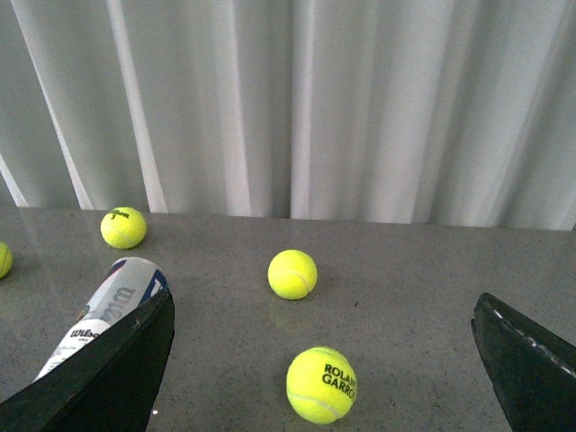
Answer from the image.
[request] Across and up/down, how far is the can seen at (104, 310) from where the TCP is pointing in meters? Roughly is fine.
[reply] Left: 0.18 m, down: 0.17 m
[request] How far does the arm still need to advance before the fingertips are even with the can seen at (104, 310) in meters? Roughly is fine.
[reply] 0.17 m
